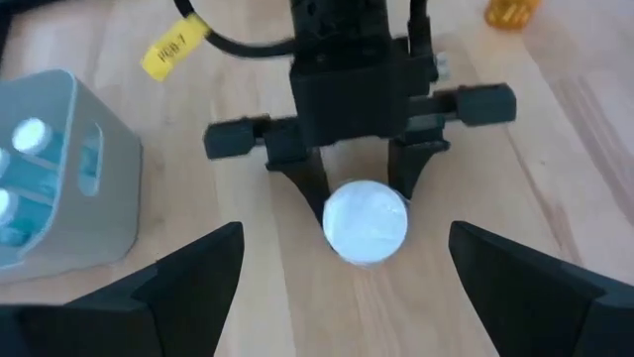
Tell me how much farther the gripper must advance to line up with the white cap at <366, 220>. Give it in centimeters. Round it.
6
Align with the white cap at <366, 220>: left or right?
right
